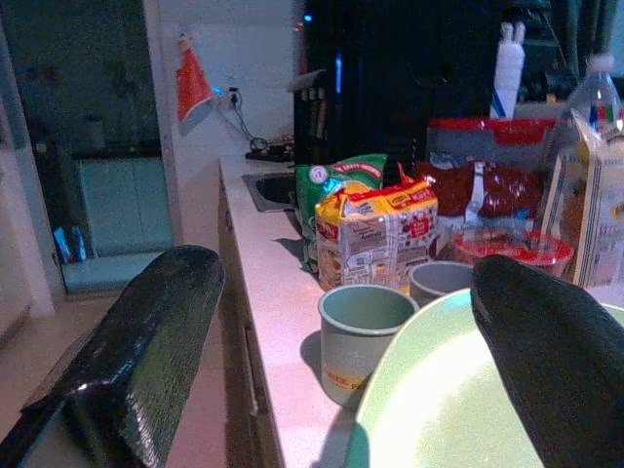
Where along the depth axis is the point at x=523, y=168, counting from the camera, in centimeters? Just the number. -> 53.2
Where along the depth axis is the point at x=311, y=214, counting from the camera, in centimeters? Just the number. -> 55.3
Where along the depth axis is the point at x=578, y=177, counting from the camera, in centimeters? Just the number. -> 45.8
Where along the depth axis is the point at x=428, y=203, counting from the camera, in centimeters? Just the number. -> 49.2
